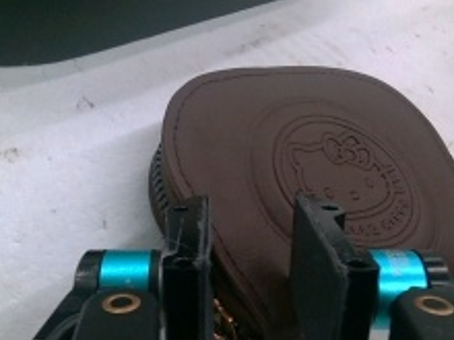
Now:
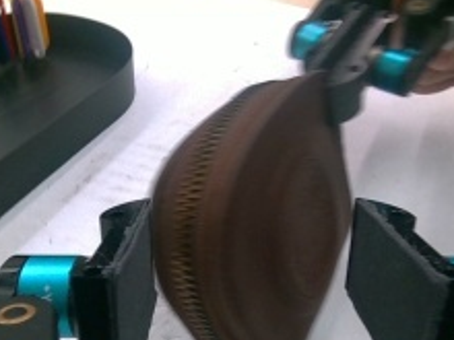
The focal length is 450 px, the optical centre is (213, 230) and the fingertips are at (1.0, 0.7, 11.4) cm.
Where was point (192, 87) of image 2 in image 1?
[378, 2]
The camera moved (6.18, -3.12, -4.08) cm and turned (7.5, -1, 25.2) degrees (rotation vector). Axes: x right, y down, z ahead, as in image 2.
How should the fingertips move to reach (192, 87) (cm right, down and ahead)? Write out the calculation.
Match in image 1: (378, 2)
Lens distortion: small
Without the rotation = (378, 2) rotated by (-7.5, 1, -25.2) degrees = (282, 23)
Disparity in x = 282 - 192 = 90 px
Pixels from centre = 282 - 213 = 69 px
Depth = (focal length * move right - pixels from centre * move ahead) / disparity = (450 * 6.18 - 69 * (-4.08)) / 90 = (2781 - (-281.52)) / 90 = 3062.52 / 90 = 34.0 cm
Right of the camera = (x - centre x) * depth / focal length = (192 - 213) * 34.0 / 450 = -1.6 cm
Down from the camera = (y - centre y) * depth / focal length = (87 - 230) * 34.0 / 450 = -10.8 cm
From the fingertips = (right, down, depth) - fingertips = (-1.6, -10.8, 34.0) - (1.0, 0.7, 11.4) = (-2.6, -11.5, 22.6) cm
If I closed now, would that point be between the fingertips? no
